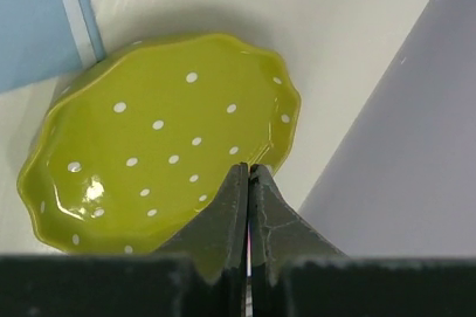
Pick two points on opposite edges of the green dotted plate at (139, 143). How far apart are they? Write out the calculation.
True span ≈ 17.9 cm
Edge pixels: (32, 218), (278, 56)
Span in pixels = √((278 - 32)² + (218 - 56)²) = 295 px
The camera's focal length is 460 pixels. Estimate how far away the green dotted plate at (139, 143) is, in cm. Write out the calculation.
Distance from the camera = focal length · true span / span in pixels = 460 · 17.9 / 295 = 27.9 cm
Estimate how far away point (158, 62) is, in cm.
26.5
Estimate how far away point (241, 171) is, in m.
0.134
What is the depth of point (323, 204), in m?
0.535
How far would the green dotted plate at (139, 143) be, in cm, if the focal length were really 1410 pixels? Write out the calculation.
Distance from the camera = focal length · true span / span in pixels = 1410 · 17.9 / 295 = 85.6 cm
